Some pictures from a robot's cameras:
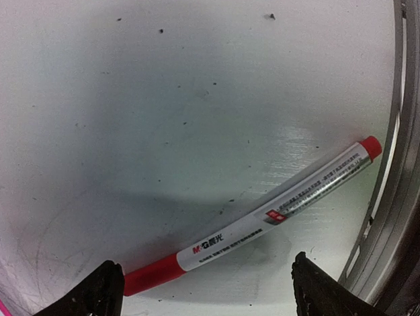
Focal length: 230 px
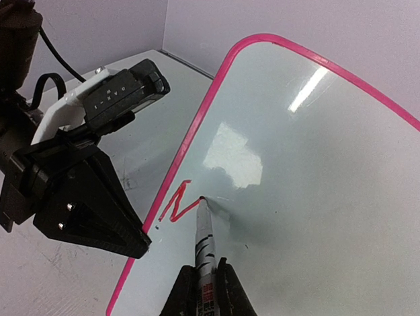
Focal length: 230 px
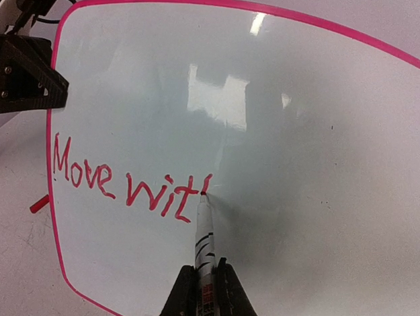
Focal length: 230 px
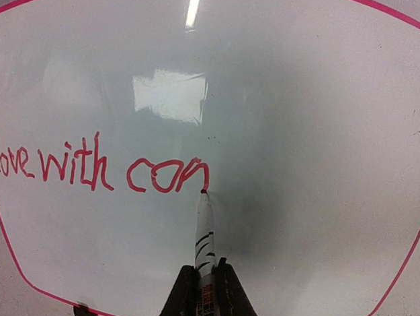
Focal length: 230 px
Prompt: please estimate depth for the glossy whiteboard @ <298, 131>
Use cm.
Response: 13.3

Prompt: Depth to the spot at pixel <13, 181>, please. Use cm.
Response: 15.5

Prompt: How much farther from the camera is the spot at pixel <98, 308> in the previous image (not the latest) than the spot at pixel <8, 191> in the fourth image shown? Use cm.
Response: 6.9

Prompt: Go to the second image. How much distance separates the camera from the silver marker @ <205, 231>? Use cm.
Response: 11.5

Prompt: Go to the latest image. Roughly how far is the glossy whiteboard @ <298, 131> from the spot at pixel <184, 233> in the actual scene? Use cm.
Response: 10.3

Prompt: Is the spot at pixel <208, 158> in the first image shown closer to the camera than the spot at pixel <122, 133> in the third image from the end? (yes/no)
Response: Yes.

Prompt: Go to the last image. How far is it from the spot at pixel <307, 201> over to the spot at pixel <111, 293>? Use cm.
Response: 19.6

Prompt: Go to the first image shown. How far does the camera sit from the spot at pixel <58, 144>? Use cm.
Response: 9.4

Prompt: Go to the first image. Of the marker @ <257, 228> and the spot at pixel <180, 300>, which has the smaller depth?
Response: marker @ <257, 228>

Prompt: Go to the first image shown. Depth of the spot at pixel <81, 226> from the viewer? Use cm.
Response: 10.7

